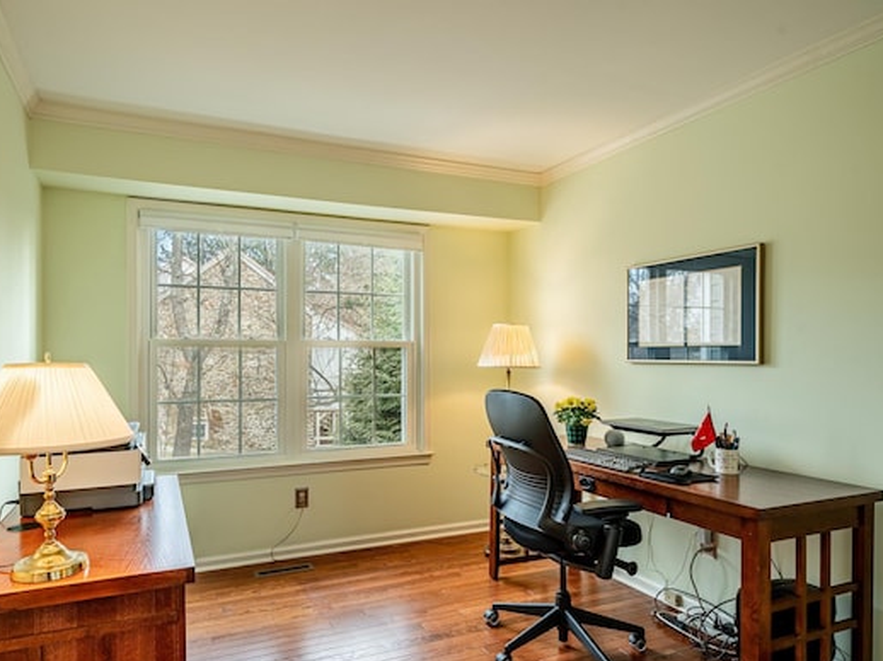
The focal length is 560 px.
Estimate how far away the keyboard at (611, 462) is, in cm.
243.1
